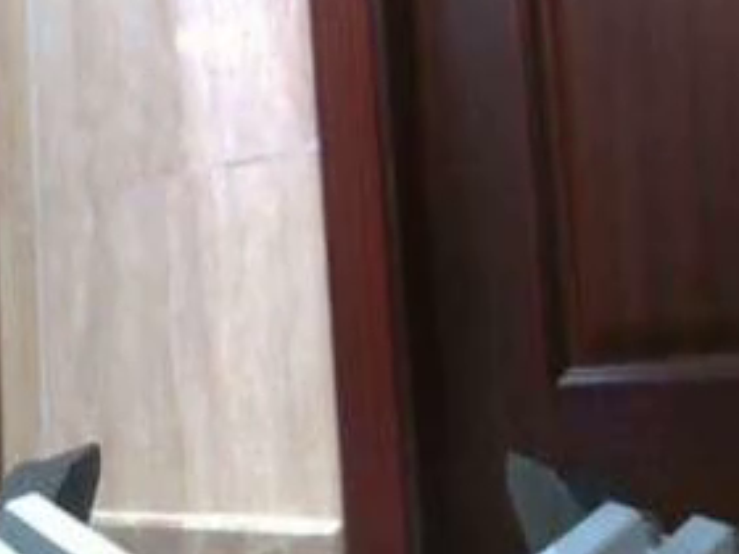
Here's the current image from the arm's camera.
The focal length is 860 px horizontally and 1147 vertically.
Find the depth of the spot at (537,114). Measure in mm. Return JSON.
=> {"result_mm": 892}
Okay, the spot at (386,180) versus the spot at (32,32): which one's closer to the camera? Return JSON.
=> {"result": "spot at (386,180)"}
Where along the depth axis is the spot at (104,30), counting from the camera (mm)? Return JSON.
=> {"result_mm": 973}
